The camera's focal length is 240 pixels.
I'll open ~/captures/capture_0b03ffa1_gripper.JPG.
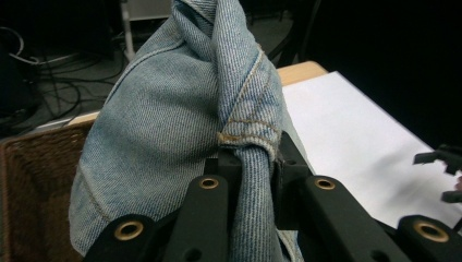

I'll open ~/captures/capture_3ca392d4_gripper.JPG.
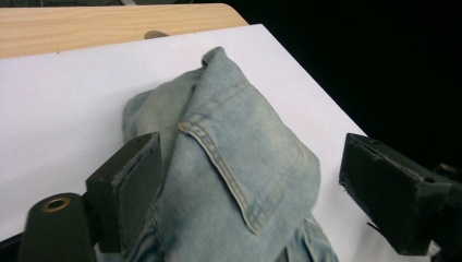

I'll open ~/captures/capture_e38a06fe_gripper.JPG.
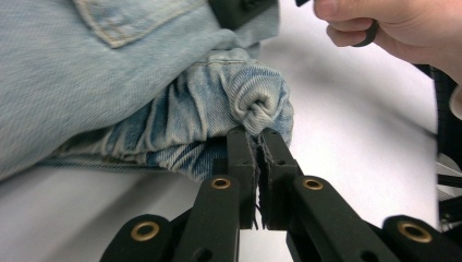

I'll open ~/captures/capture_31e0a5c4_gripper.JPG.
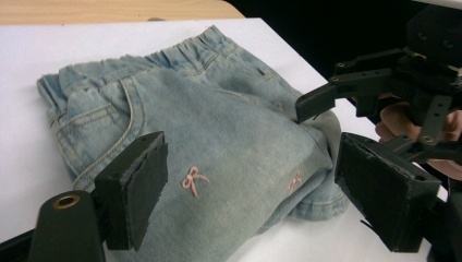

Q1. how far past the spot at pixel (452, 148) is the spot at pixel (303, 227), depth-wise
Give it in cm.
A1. Roughly 8.9cm farther from the camera.

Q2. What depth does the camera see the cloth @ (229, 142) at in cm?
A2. The camera is 17.8cm from the cloth @ (229, 142).

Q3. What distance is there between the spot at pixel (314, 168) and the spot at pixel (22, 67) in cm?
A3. Approximately 26.8cm.

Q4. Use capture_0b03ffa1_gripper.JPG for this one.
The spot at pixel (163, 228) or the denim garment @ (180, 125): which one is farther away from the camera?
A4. The more distant is the denim garment @ (180, 125).

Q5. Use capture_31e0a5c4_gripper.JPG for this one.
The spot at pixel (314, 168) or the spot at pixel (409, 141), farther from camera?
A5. The farther one is the spot at pixel (314, 168).

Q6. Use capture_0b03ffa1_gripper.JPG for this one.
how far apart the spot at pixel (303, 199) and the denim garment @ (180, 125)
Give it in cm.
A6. About 6.7cm, straight-line.

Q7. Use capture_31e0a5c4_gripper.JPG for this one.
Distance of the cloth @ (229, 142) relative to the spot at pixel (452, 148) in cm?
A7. Roughly 14.7cm in a straight line.

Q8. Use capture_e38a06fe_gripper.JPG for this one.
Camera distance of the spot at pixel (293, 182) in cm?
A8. Around 6.9cm.

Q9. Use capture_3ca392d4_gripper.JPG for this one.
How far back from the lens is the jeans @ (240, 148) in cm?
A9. 18.5cm, roughly.

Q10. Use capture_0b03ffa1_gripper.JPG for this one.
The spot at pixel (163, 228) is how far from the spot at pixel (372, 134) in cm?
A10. About 70.6cm, straight-line.

